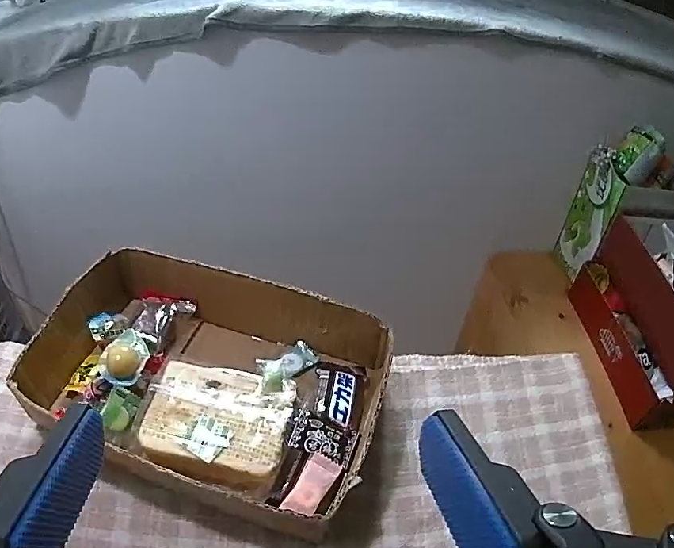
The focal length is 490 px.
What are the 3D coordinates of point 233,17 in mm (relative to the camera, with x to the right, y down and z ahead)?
(-126, -341, 575)

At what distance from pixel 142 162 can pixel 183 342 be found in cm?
42.7

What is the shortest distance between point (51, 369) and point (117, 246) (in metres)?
0.522

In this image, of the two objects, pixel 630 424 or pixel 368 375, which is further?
pixel 630 424

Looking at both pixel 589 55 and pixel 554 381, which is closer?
pixel 554 381

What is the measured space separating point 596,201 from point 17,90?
38.41 inches

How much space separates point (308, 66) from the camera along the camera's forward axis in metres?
0.643

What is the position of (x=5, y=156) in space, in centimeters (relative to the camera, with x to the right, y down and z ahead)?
(-54.3, -20.3, 66.1)

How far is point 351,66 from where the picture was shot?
65.0 cm

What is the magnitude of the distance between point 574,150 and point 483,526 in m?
0.841

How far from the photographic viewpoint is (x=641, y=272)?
0.678m

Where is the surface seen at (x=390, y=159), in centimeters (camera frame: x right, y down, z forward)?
(8.8, -18.1, 76.1)

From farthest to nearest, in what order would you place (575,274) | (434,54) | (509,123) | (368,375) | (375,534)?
(575,274) → (509,123) → (434,54) → (368,375) → (375,534)

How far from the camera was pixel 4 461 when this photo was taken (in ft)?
0.989

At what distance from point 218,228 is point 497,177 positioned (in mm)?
491

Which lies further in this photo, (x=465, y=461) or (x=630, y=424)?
(x=630, y=424)

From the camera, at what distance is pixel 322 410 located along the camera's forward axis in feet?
1.099

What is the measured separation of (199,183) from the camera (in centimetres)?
75.4

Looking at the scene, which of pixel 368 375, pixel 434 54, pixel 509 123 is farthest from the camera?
pixel 509 123

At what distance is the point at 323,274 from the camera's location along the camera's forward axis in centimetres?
91.7

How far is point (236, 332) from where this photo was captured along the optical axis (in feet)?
1.378

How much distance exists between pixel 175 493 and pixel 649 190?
840 millimetres

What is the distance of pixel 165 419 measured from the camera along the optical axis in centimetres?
31.6
